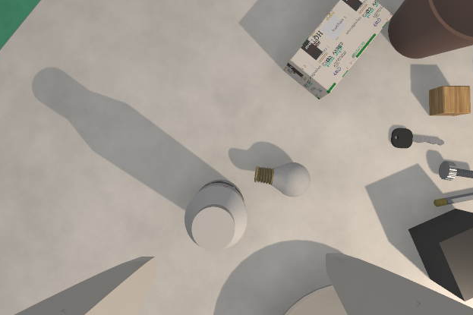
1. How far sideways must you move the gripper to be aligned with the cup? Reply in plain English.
The horizontal offset in the image from the tool tip to the cup is 21.6 cm right.
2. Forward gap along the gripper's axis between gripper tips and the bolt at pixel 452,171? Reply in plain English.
The remaining forward travel before the fingers are even with the bolt at pixel 452,171 is 21.3 cm.
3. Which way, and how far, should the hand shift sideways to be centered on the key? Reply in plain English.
The sideways correction needed to align the end effector with the key is 17.7 cm right.
